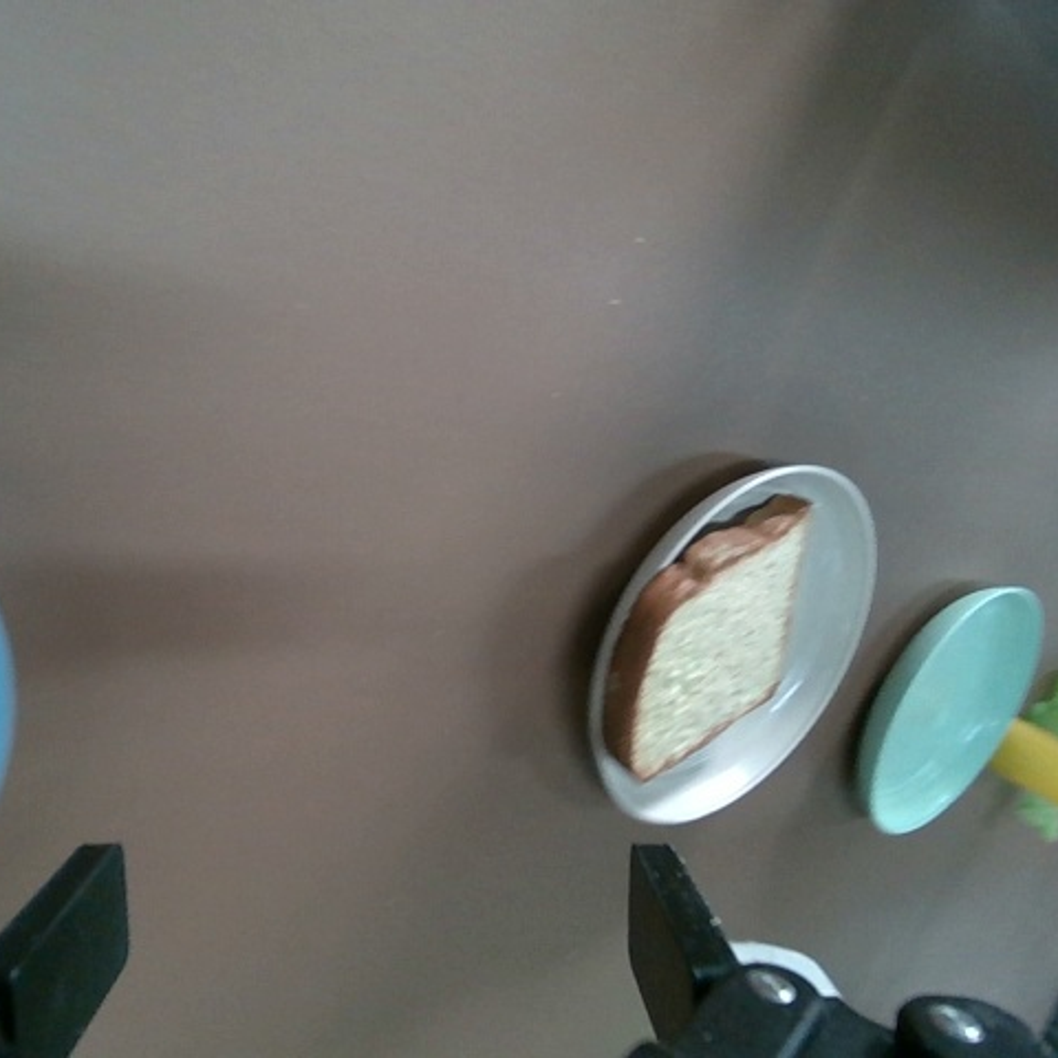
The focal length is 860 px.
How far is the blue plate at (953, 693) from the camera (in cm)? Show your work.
Actual span ≈ 19.6 cm
Edge pixels: (875, 823), (1017, 587)
Apparent span = √((1017 − 875)² + (823 − 587)²) = 275 px
Distance = focal length × actual span / apparent span = 860 × 19.6 / 275 = 61.3 cm
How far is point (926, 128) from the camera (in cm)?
40.3
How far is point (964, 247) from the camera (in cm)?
45.4
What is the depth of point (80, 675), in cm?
27.4
